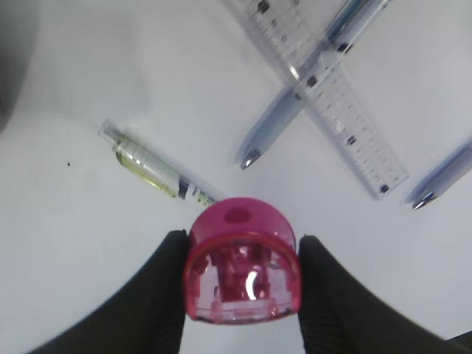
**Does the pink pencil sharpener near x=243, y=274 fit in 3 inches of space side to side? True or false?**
true

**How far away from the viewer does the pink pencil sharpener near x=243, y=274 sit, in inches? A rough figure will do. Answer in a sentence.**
From the lens, the pink pencil sharpener near x=243, y=274 is about 4 inches away.

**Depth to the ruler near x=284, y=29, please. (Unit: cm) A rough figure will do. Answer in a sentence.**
The ruler near x=284, y=29 appears at a camera distance of 21 centimeters.

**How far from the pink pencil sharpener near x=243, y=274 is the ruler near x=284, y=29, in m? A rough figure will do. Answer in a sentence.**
The 3D distance between the ruler near x=284, y=29 and the pink pencil sharpener near x=243, y=274 comes to 0.15 meters.

